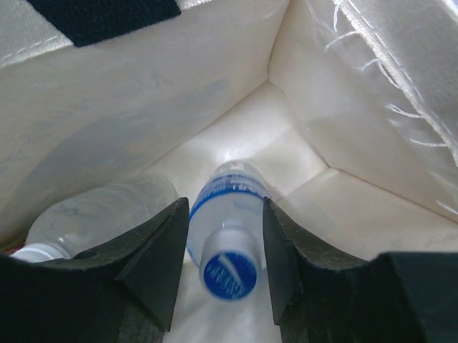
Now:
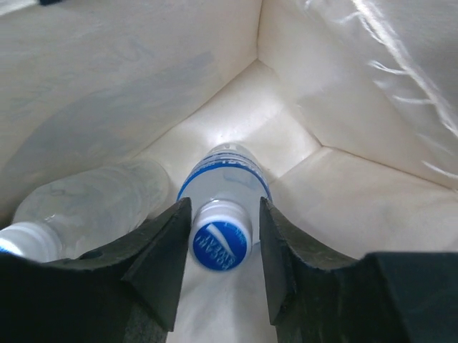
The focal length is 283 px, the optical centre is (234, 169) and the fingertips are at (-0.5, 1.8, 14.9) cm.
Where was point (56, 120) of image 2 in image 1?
[73, 140]
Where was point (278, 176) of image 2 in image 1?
[285, 194]
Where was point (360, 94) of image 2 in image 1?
[371, 127]
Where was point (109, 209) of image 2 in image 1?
[119, 227]
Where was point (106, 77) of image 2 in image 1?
[126, 102]
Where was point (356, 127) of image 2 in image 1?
[365, 155]
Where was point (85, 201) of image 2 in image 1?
[97, 220]
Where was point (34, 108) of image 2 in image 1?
[55, 131]
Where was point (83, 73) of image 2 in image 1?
[104, 99]
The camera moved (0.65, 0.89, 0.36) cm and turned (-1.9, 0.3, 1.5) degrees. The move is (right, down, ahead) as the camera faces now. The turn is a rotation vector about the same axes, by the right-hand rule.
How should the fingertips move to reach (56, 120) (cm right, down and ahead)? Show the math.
In image 1: (73, 140)
Lens distortion: small
Without the rotation = (73, 140) rotated by (1.9, -0.3, -1.5) degrees = (70, 135)
Disparity in y = 135 - 120 = 15 px
Pixels from centre = 135 - 169 = -34 px
Depth = (focal length * move down - pixels from centre * move ahead) / disparity = (283 * 0.89 - (-34) * 0.36) / 15 = (251.87 - (-12.24)) / 15 = 264.11 / 15 = 17.6 cm
Right of the camera = (x - centre x) * depth / focal length = (56 - 234) * 17.6 / 283 = -11.1 cm
Down from the camera = (y - centre y) * depth / focal length = (120 - 169) * 17.6 / 283 = -3.0 cm
From the fingertips = (right, down, depth) - fingertips = (-11.1, -3.0, 17.6) - (-0.5, 1.8, 14.9) = (-10.6, -4.8, 2.7) cm
Between the fingers? no
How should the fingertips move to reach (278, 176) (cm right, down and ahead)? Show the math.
In image 1: (285, 194)
Lens distortion: small
Without the rotation = (285, 194) rotated by (1.9, -0.3, -1.5) degrees = (284, 183)
Disparity in y = 183 - 176 = 7 px, too small to triangulate
Depth by eye ~ 32.9 cm
Right of the camera = (x - centre x) * depth / focal length = (278 - 234) * 32.9 / 283 = 5.1 cm
Down from the camera = (y - centre y) * depth / focal length = (176 - 169) * 32.9 / 283 = 0.8 cm
From the fingertips = (right, down, depth) - fingertips = (5.1, 0.8, 32.9) - (-0.5, 1.8, 14.9) = (5.6, -1.0, 18.0) cm
Between the fingers? no
